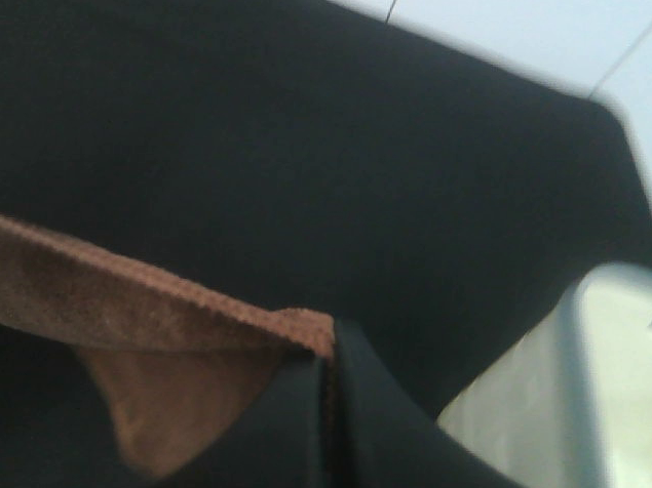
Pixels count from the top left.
Input: Depth check: is the spot at <588, 429> in front of the spot at <426, 229> from the camera's point of view?
Output: Yes.
Input: Camera distance of the spot at <570, 397>, in centimetres?
Output: 26.0
Input: Can you tell how far the spot at <18, 209> is from the camera, in centimetres?
Output: 45.9
